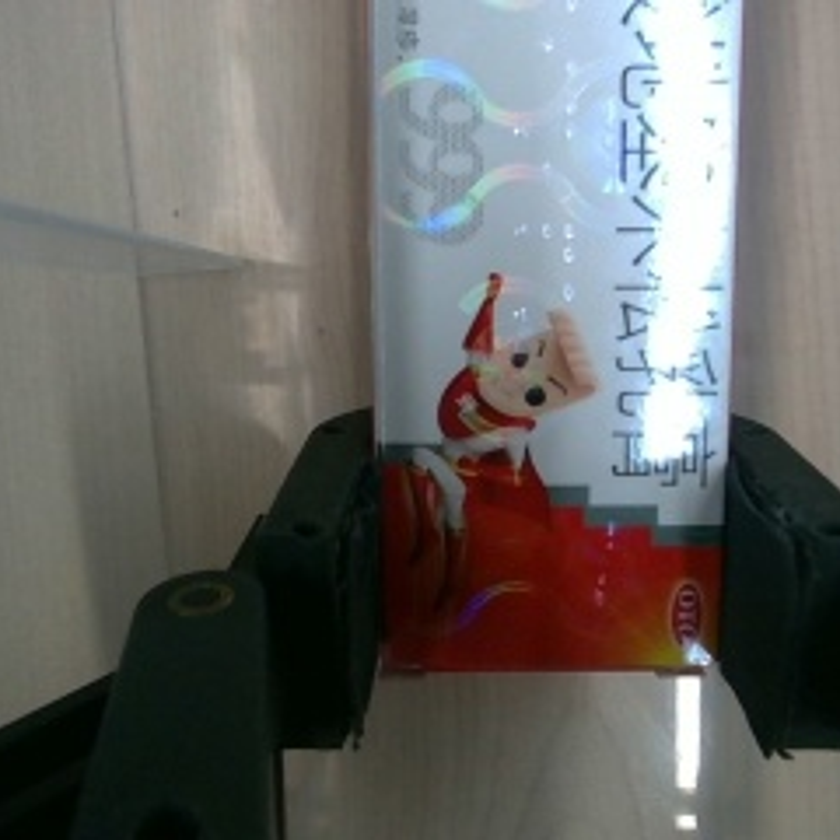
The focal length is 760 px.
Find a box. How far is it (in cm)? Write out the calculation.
Location: (558, 103)
Endpoints: (376, 336), (726, 336)
Apparent size = 726 - 376 = 350 px
Real size ≈ 3.8 cm
Depth = focal length · real size / apparent size = 760 · 3.8 / 350 = 8.3 cm
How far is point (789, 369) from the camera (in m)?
0.108
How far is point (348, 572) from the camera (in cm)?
7.5
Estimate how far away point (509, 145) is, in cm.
8.0
